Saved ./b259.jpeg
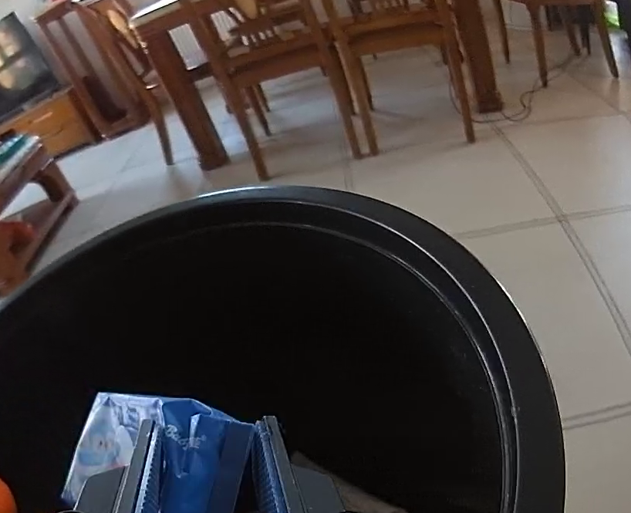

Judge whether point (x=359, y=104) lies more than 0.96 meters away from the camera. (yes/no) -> yes
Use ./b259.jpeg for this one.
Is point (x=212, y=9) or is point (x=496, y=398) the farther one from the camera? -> point (x=212, y=9)
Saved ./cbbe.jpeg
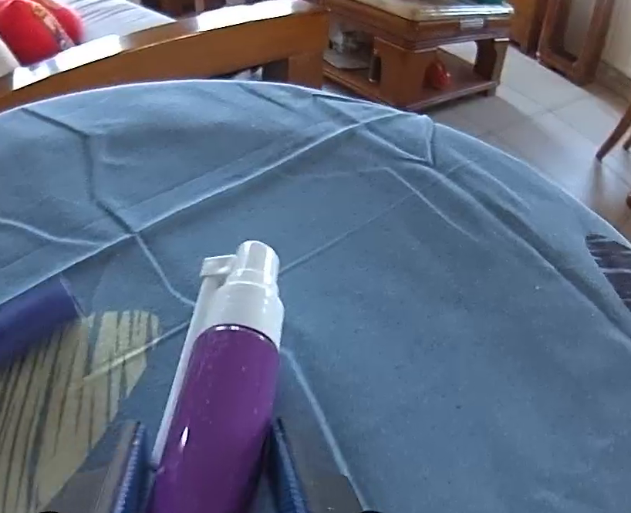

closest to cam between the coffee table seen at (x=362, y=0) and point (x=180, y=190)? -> point (x=180, y=190)
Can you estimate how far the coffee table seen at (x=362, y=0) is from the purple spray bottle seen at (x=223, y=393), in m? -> about 1.72 meters
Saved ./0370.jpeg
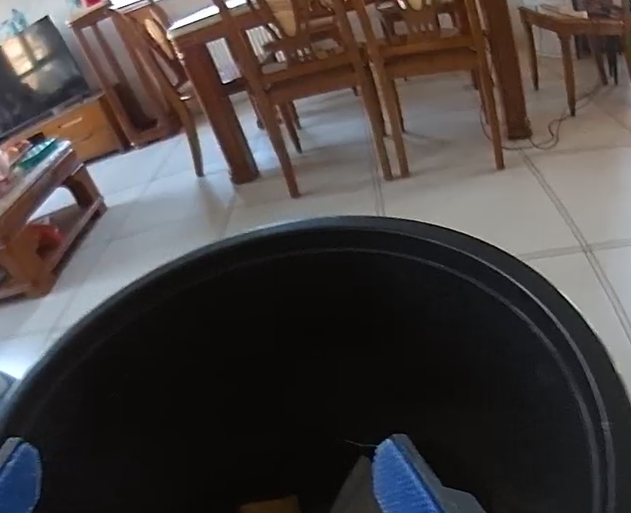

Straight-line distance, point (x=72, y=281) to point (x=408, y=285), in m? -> about 2.00 meters
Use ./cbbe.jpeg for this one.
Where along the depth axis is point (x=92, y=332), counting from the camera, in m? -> about 0.14 meters
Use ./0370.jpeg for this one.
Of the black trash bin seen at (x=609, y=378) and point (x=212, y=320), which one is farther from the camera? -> point (x=212, y=320)
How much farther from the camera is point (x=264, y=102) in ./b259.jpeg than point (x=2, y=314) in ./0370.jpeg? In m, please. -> 0.62 meters
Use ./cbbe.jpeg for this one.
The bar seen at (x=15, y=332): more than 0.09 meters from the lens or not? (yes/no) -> yes
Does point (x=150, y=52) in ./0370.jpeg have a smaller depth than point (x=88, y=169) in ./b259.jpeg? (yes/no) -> yes
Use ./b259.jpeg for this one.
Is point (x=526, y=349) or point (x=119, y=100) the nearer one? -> point (x=526, y=349)
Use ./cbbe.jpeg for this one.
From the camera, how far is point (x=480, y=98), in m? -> about 2.06 meters
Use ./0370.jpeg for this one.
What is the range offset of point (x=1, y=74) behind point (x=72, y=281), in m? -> about 1.19 meters
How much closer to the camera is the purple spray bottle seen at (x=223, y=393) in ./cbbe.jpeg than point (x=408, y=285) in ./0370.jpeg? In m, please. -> 0.14 meters
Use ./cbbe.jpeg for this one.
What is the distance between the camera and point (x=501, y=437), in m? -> about 0.13 meters
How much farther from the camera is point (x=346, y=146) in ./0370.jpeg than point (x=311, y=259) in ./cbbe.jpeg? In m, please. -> 2.04 meters
